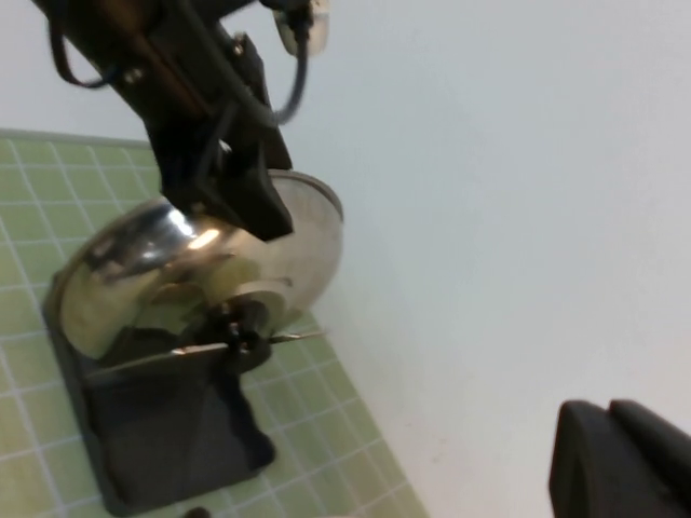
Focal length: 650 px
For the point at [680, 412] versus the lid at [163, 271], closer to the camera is the lid at [163, 271].
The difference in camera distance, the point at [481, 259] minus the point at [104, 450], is ten centimetres.
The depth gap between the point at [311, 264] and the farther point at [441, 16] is thirteen centimetres.
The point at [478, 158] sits fifty-seven centimetres from the camera.
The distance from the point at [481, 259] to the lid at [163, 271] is thirty centimetres.
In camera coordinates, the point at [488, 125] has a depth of fifty-six centimetres.
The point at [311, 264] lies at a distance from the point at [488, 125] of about twenty-two centimetres.
